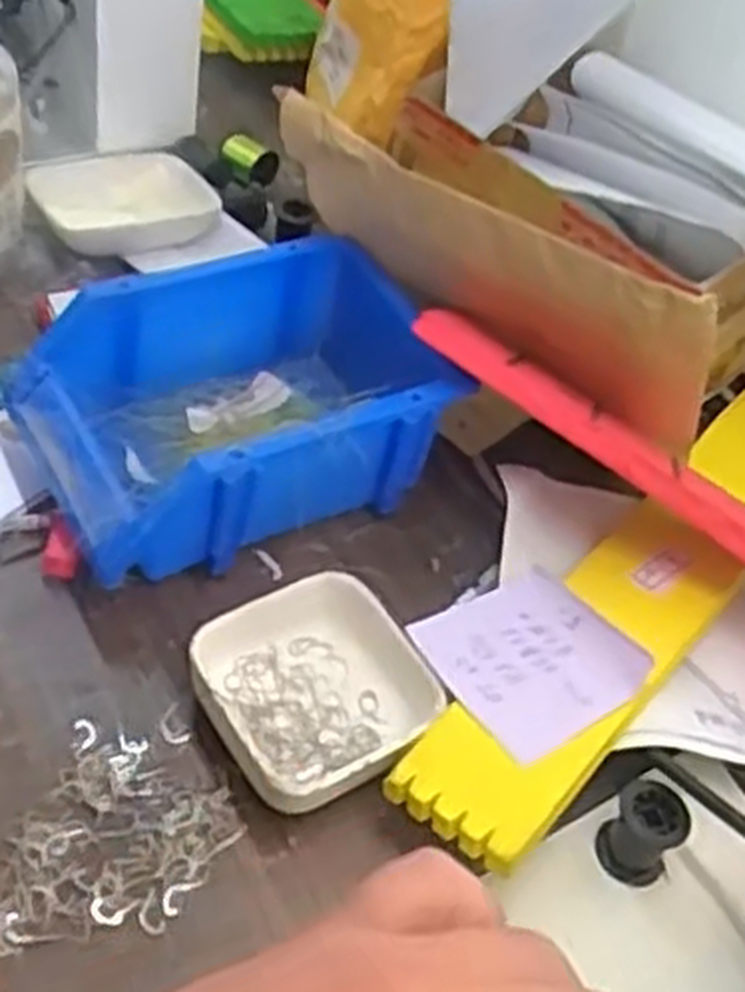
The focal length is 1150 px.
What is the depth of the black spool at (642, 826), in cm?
44.3
